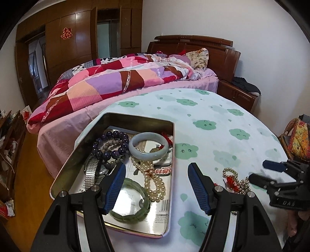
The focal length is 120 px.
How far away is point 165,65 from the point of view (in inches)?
44.42

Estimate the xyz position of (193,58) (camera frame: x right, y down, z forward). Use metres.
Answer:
(0.519, -1.044, 1.351)

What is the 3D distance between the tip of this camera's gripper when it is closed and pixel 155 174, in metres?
0.052

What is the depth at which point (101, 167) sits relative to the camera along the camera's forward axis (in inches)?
6.70

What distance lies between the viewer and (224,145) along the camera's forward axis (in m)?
0.241

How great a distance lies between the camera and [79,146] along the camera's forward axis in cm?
16.1

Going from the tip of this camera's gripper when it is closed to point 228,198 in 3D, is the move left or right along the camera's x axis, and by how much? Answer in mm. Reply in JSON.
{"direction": "right", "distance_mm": 48}

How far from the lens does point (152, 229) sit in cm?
11.6

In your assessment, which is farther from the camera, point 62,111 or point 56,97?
point 56,97

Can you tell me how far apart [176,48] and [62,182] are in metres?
2.305

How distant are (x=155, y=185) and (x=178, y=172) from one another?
0.158 feet

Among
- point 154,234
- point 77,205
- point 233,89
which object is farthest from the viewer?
point 233,89

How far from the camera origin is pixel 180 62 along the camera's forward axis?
1.175 m

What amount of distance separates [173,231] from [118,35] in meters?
3.485

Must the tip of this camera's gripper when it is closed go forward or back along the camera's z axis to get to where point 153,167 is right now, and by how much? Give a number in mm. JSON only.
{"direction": "forward", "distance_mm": 58}

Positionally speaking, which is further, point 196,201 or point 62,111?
point 62,111

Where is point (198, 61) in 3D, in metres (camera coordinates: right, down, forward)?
(0.565, -0.961, 1.309)

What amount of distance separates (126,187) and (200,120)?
252 millimetres

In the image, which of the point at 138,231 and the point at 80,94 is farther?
the point at 80,94

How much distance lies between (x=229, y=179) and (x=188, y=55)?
1.763m

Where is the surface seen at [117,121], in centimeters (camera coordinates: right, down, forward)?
(-8.4, -2.6, 24.9)

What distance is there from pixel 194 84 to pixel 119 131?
3.521 ft

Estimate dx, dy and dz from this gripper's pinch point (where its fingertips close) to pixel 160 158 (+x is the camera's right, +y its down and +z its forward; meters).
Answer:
(0.007, 0.007, 0.066)

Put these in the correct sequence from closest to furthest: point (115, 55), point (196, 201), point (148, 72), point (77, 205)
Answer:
1. point (77, 205)
2. point (196, 201)
3. point (148, 72)
4. point (115, 55)

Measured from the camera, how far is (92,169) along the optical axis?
0.499 ft

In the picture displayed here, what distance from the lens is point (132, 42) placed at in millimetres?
2520

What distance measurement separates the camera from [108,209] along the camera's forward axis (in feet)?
0.203
